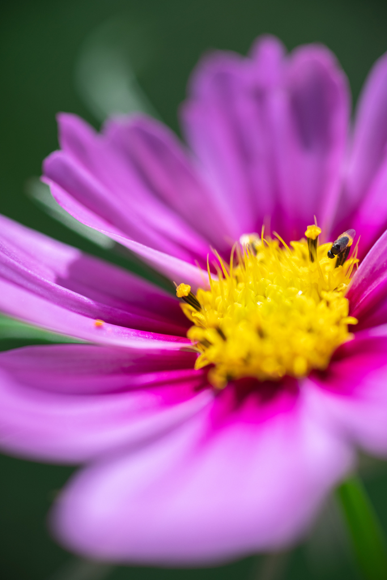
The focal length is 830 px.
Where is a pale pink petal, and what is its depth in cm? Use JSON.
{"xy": [207, 490], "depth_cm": 5.8}
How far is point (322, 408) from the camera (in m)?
0.06
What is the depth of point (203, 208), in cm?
8.9
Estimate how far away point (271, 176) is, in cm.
9.0
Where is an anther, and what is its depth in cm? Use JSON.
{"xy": [313, 240], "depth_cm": 8.3}
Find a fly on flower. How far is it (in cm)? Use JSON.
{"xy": [341, 247], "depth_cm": 8.0}
